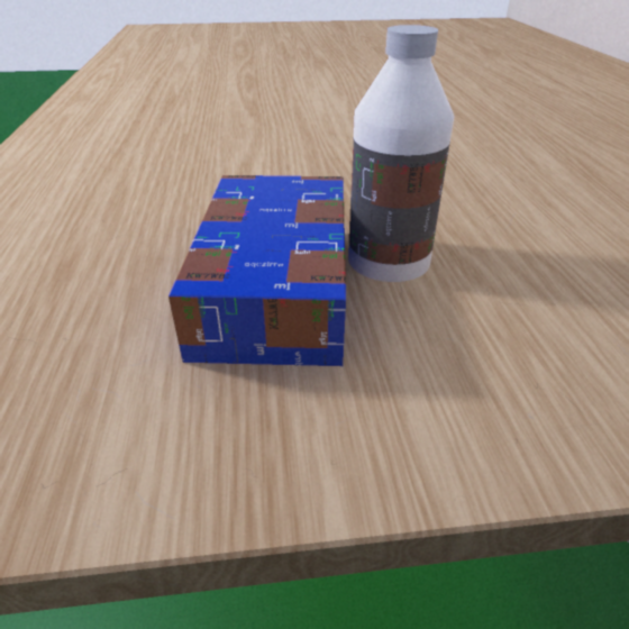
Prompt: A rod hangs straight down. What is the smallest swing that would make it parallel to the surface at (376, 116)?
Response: 31°.

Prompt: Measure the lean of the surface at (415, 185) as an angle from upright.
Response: 0°.

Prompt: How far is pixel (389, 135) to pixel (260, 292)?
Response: 0.13 meters.

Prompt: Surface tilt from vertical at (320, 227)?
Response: 90°.

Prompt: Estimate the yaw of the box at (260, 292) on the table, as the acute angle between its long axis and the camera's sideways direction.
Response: 88°.

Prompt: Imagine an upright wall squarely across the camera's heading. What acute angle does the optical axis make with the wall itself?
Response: 52°.

